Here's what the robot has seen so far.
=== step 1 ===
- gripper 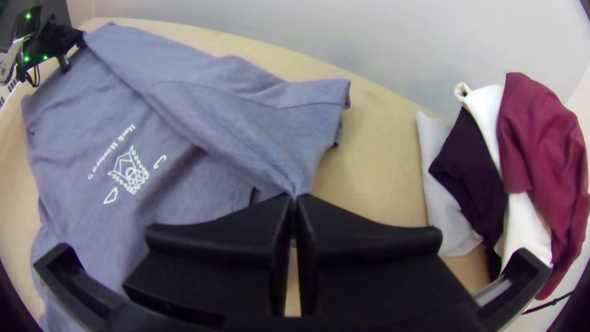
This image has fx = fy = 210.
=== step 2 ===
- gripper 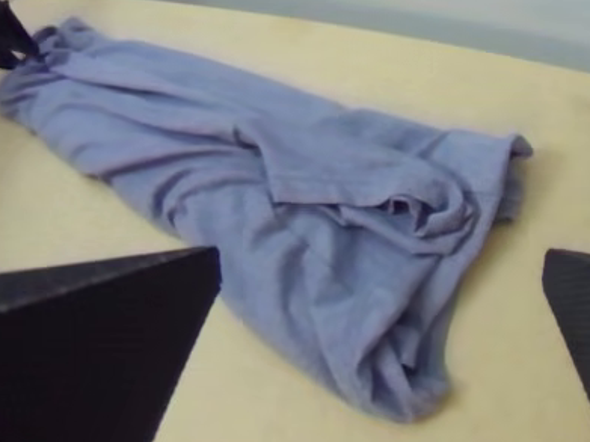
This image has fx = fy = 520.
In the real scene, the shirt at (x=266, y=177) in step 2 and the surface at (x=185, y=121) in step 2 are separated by 0.097 m, point to point.
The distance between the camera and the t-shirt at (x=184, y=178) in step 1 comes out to 0.172 m.
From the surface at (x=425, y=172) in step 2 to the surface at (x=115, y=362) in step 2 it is 0.286 m.
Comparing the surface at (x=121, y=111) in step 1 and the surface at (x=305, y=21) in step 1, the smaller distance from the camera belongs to the surface at (x=121, y=111) in step 1.
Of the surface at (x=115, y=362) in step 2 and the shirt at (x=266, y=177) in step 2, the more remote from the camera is the shirt at (x=266, y=177) in step 2.
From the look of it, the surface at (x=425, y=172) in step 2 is 0.333 m from the camera.
